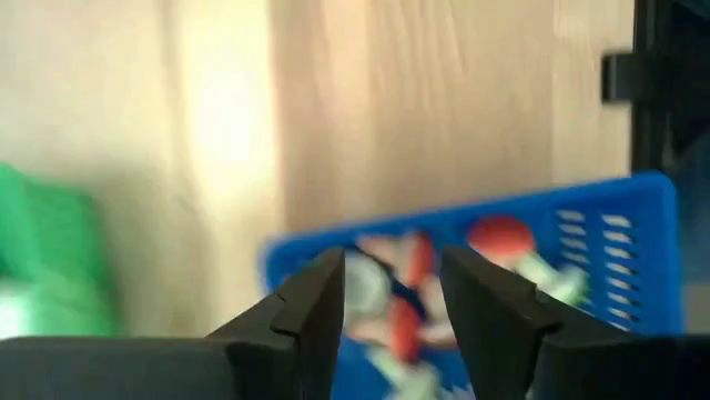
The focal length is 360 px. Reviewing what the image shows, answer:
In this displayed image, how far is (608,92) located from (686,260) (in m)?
0.108

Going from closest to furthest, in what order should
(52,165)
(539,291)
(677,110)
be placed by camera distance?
1. (539,291)
2. (52,165)
3. (677,110)

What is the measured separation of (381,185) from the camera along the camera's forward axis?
180 mm

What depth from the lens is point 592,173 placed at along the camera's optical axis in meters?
0.192

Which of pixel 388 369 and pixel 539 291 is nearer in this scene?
pixel 539 291

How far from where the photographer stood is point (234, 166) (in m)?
0.172

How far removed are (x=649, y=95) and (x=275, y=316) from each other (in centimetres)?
21.8

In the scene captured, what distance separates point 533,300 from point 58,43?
0.209 meters

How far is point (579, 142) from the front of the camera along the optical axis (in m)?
0.189

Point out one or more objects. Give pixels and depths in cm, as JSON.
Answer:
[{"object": "blue basket", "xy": [620, 233], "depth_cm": 14.8}]

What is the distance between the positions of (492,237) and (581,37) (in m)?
0.115

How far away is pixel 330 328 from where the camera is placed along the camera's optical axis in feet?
0.268

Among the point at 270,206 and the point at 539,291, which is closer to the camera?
the point at 539,291

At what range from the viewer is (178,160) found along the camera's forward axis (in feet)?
0.553

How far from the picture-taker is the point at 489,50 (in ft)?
0.586

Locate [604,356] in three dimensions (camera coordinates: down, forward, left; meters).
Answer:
(0.019, 0.044, -0.031)

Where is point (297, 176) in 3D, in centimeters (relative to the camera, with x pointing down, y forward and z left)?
(-1.3, 17.6, 2.9)

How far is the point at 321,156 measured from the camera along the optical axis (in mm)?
176
